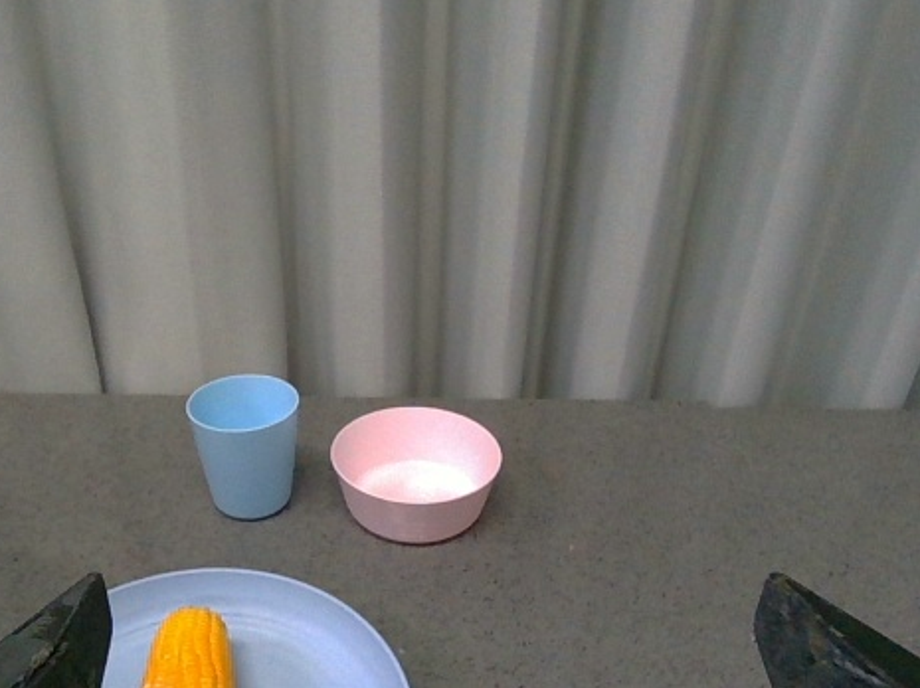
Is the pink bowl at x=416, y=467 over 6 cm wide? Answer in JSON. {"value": true}
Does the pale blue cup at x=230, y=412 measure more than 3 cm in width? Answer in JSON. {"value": true}
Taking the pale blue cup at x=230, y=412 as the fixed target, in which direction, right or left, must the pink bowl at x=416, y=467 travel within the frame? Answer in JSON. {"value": "left"}
